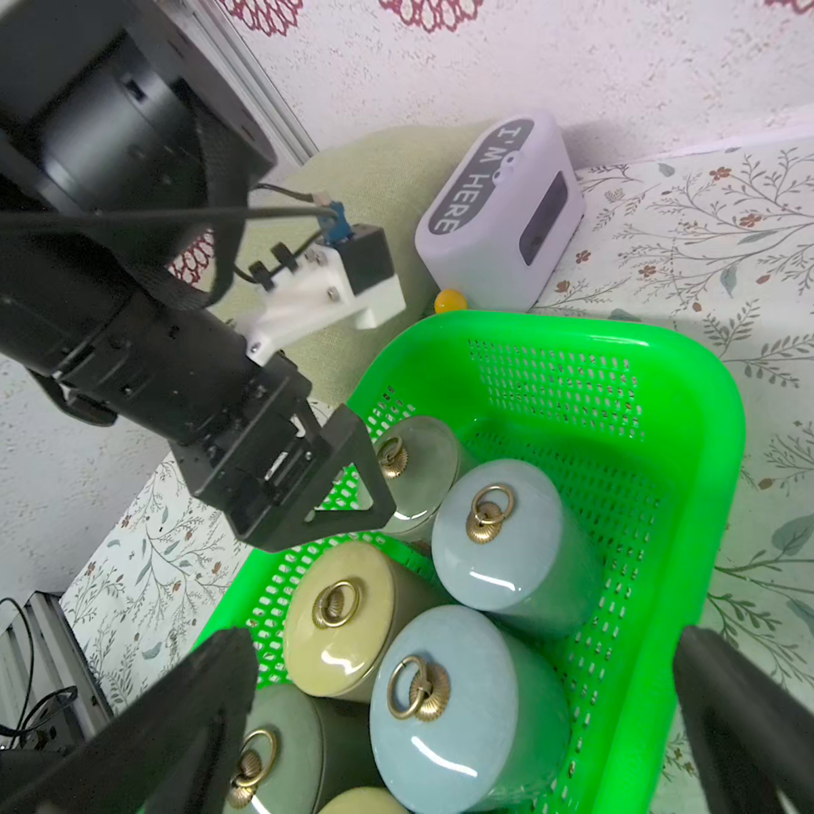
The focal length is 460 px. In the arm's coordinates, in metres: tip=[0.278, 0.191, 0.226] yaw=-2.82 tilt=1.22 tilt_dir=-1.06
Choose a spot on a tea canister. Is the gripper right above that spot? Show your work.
Tea canister: pixel (517, 561)
Where the gripper would land: (613, 734)
Offset right in the image ≈ -0.033 m
Offset up in the image ≈ 0.069 m
Image right, in the arm's axes = (cos(yaw), sin(yaw)) = (cos(-2.82), sin(-2.82)) = (-0.949, -0.316)
Image up, in the arm's axes = (-sin(yaw), cos(yaw)) = (0.316, -0.949)
Move = offset right × image right + offset up × image up = -0.033 × (-0.949, -0.316) + 0.069 × (0.316, -0.949) = (0.053, -0.055) m
Goal = tip + move = (0.278, 0.191) + (0.053, -0.055) = (0.331, 0.136) m
Length of the move = √(0.053² + (-0.055)²) = 0.076 m
Lined up (within 0.02 m)? 0.076 ≥ 0.02, so no
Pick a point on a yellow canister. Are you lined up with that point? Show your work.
Yellow canister: pixel (358, 597)
Where the gripper would land: (613, 734)
Offset right in the image ≈ -0.128 m
Offset up in the image ≈ 0.065 m
Image right, in the arm's axes = (cos(yaw), sin(yaw)) = (cos(-2.82), sin(-2.82)) = (-0.949, -0.316)
Image up, in the arm's axes = (-sin(yaw), cos(yaw)) = (0.316, -0.949)
Move = offset right × image right + offset up × image up = -0.128 × (-0.949, -0.316) + 0.065 × (0.316, -0.949) = (0.142, -0.021) m
Goal = tip + move = (0.278, 0.191) + (0.142, -0.021) = (0.420, 0.170) m
Length of the move = √(0.142² + (-0.021)²) = 0.144 m
Lined up (within 0.02 m)? 0.144 ≥ 0.02, so no
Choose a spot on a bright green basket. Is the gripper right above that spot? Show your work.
Bright green basket: pixel (612, 402)
Where the gripper would land: (613, 734)
Offset right in the image ≈ 0.026 m
Offset up in the image ≈ 0.179 m
Image right, in the arm's axes = (cos(yaw), sin(yaw)) = (cos(-2.82), sin(-2.82)) = (-0.949, -0.316)
Image up, in the arm's axes = (-sin(yaw), cos(yaw)) = (0.316, -0.949)
Move = offset right × image right + offset up × image up = 0.026 × (-0.949, -0.316) + 0.179 × (0.316, -0.949) = (0.032, -0.178) m
Goal = tip + move = (0.278, 0.191) + (0.032, -0.178) = (0.310, 0.013) m
Length of the move = √(0.032² + (-0.178)²) = 0.181 m
Lined up (within 0.02 m)? 0.181 ≥ 0.02, so no
